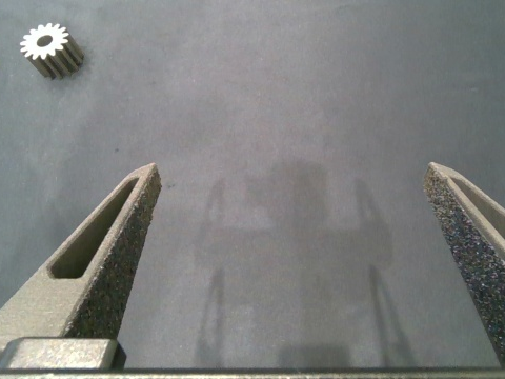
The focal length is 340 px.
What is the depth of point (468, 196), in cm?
10.6
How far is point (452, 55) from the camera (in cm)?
29.4
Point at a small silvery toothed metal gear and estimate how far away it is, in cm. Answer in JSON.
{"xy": [51, 51], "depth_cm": 29.2}
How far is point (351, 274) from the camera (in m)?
0.226
